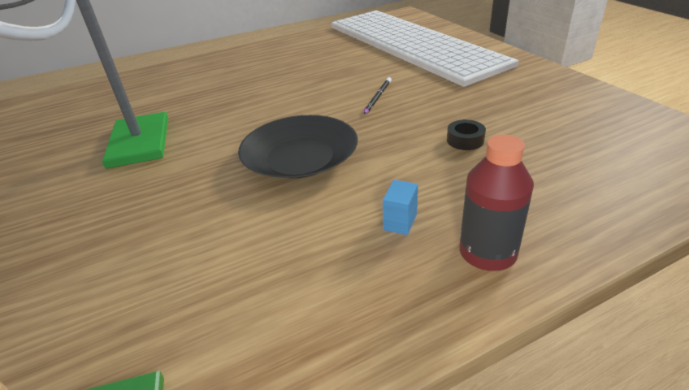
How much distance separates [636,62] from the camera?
2.342 meters

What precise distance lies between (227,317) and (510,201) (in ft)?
0.897

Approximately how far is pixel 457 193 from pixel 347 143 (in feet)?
0.545

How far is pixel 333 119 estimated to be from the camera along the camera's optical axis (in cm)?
65.9

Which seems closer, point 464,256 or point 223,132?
point 464,256

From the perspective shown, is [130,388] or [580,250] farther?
[580,250]

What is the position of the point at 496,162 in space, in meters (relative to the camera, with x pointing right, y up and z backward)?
(0.128, 0.027, -0.384)

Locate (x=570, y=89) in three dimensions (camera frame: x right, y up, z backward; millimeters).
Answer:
(363, 169, -730)

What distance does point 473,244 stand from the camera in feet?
1.416

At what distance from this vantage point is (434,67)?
2.653 feet

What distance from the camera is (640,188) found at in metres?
0.521

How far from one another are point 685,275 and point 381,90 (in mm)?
1064

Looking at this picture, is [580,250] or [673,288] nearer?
[580,250]

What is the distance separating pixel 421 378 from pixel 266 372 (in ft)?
0.411

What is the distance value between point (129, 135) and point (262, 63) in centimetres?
33.2

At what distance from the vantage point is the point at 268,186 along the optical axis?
57.8 cm

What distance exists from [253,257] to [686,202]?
0.474 meters

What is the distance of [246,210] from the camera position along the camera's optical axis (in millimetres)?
542

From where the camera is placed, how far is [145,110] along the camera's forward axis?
30.89 inches

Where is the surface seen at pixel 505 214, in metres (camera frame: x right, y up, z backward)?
(0.140, -0.017, -0.396)

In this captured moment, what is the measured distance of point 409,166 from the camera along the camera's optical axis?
590mm

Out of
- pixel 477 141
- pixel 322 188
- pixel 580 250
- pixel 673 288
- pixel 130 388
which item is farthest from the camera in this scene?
pixel 673 288

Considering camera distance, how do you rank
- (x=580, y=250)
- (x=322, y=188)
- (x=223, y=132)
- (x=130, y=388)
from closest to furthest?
(x=130, y=388) < (x=580, y=250) < (x=322, y=188) < (x=223, y=132)
